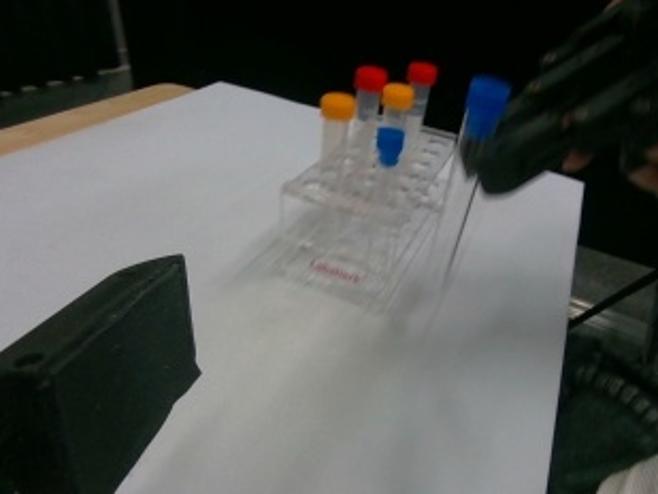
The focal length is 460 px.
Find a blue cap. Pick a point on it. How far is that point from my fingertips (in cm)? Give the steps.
Where the fingertips would meet: at (414, 287), depth ≈ 11.4 cm
Blue cap: at (488, 90), depth ≈ 19.6 cm
Ahead = object depth - fingertip depth = 19.6 - 11.4 = 8.2 cm
Right of the fingertips ≈ 3.9 cm
Down from the fingertips ≈ -7.8 cm
Total distance = √(ahead² + right² + down²) = √(8.2² + 3.9² + (-7.8)²) = 12.0 cm
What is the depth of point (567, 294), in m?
0.35
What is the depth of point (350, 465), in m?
0.22
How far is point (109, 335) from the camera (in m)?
0.07
